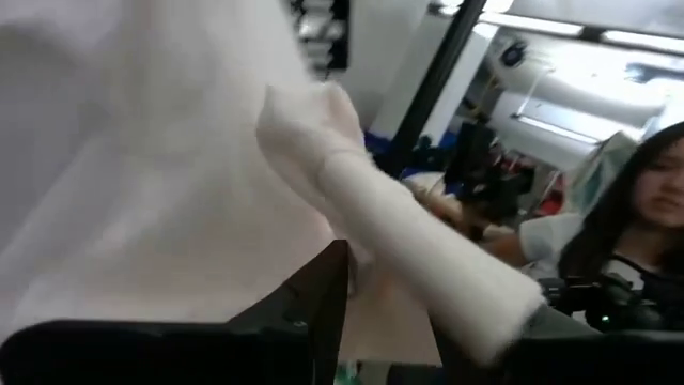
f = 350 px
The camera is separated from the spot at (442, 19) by 292.3 cm.
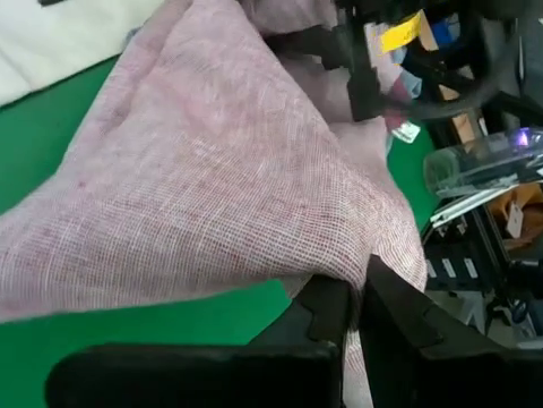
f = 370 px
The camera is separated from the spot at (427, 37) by 66.3 cm.
